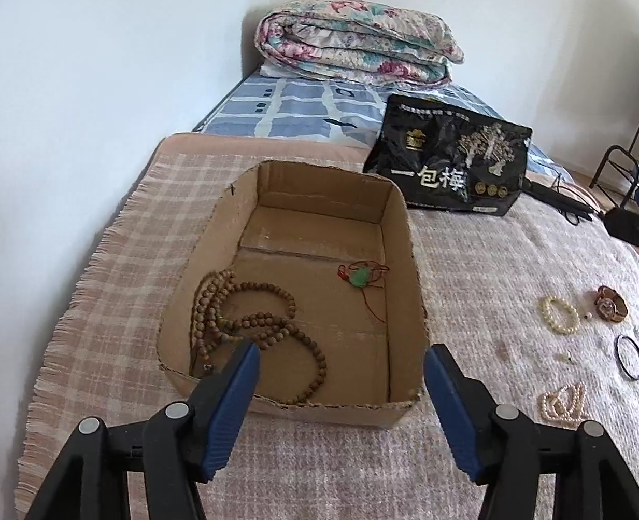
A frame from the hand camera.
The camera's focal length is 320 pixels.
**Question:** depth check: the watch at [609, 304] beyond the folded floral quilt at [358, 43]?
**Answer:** No.

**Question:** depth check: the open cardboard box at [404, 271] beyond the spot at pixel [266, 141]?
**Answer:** No.

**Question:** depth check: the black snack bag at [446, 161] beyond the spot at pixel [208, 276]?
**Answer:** Yes.

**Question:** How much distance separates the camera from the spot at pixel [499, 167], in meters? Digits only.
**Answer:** 0.39

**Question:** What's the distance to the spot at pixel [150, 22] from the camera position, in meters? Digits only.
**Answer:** 0.33

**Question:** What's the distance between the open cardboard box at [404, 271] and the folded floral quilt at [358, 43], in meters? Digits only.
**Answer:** 0.99

